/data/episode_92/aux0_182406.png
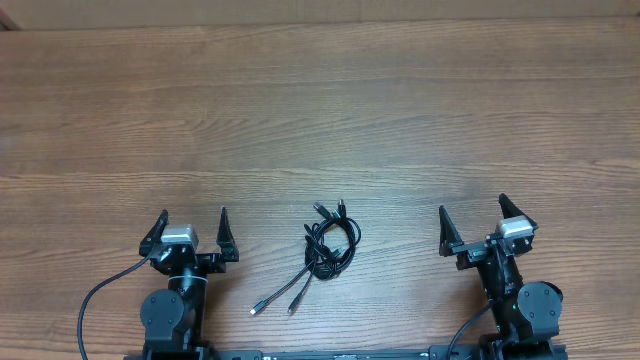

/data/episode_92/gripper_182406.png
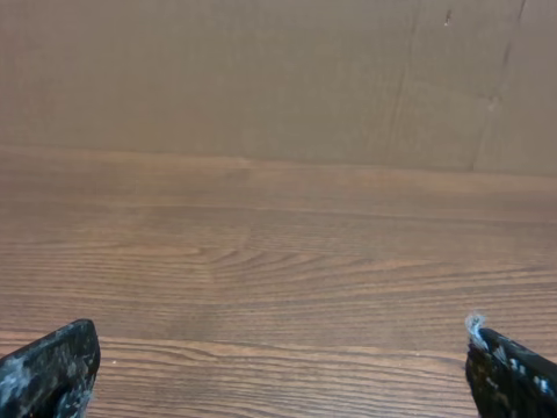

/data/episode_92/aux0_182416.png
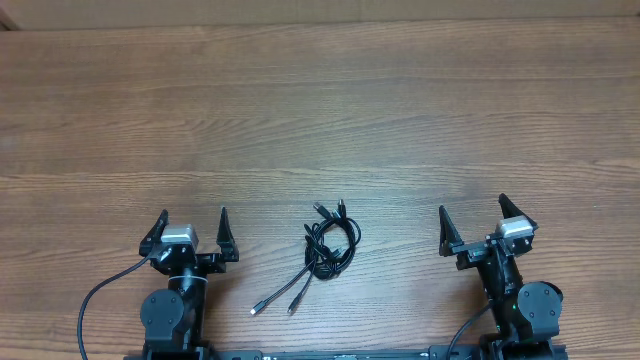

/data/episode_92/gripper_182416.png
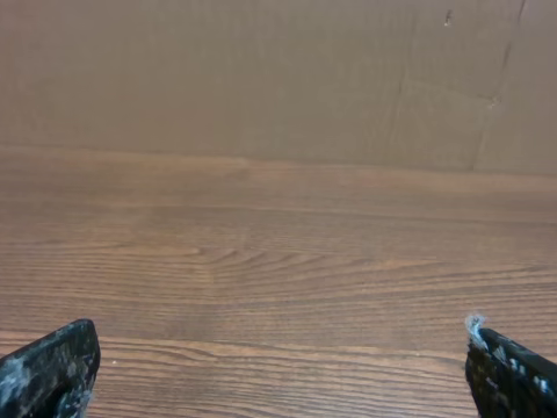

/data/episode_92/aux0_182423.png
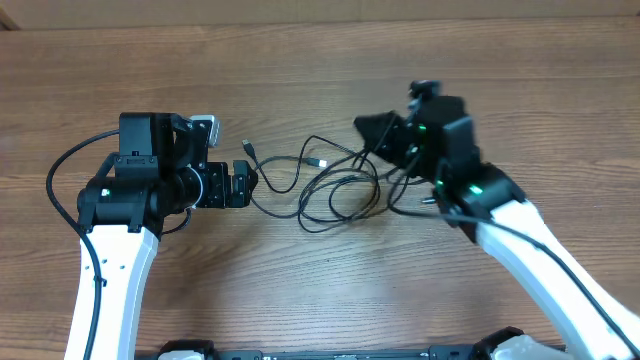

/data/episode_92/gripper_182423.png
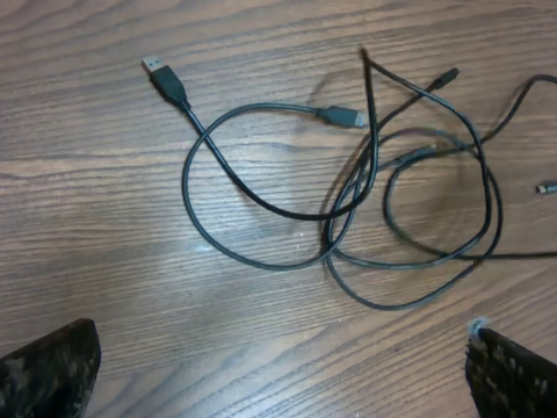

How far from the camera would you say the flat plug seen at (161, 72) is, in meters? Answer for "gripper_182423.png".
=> 0.282 m
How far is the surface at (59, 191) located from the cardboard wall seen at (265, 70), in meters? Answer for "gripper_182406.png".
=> 0.330 m
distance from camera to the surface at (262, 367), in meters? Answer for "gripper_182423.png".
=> 0.299 m
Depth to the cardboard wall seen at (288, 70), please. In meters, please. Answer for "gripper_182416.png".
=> 0.559 m
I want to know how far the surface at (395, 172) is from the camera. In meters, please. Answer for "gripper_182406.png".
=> 0.596 m
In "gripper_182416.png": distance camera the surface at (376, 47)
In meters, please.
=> 0.539 m
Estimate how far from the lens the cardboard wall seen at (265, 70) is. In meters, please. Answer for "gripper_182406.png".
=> 0.560 m
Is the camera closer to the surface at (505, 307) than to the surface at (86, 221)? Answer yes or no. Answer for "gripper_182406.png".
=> yes
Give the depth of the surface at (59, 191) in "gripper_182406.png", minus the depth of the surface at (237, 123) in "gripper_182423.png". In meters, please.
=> 0.201 m
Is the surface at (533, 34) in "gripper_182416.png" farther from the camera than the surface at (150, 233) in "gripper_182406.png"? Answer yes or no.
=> yes
